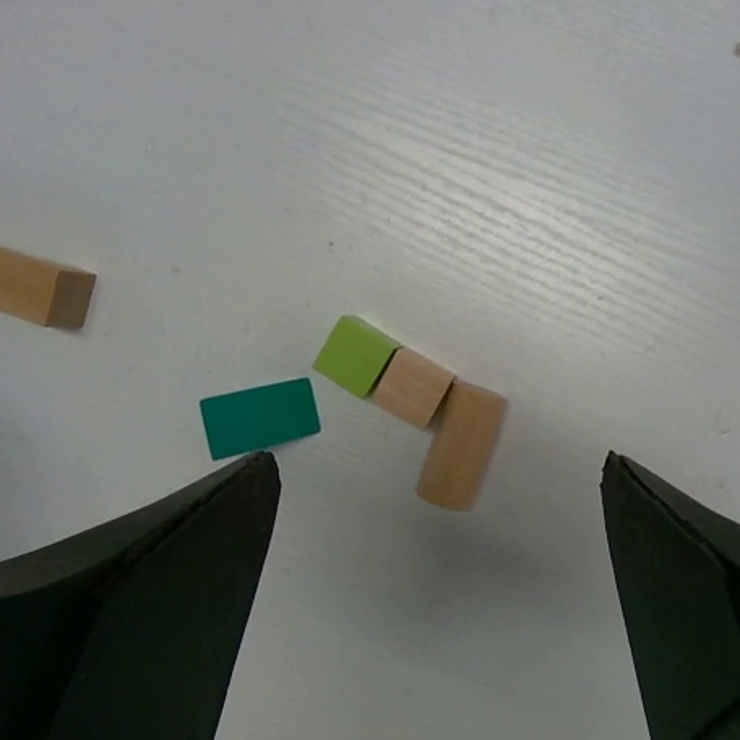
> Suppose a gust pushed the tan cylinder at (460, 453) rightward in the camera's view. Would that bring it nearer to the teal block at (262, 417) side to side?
no
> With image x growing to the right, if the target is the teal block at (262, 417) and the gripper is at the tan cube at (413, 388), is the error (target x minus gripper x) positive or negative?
negative
